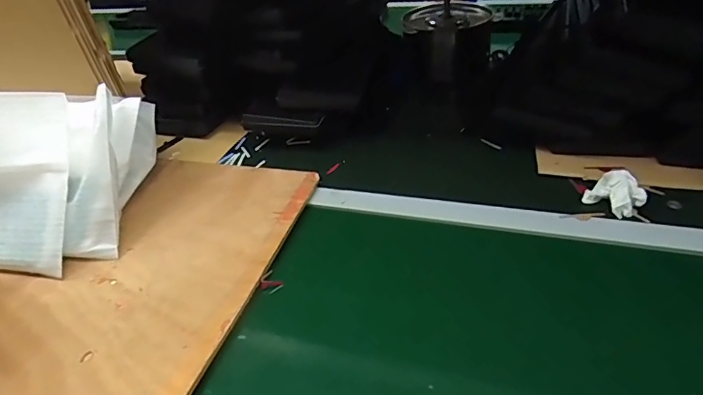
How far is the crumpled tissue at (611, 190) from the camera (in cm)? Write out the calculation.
Opposite edges: (587, 204), (625, 169)
Physical size ≈ 6.4 cm
Size in pixels = √((625 − 587)² + (204 − 169)²) = 52 px
Focal length ≈ 460 px
Depth = focal length × physical size ÷ size in pixels = 460 × 6.4 ÷ 52 = 56.6 cm
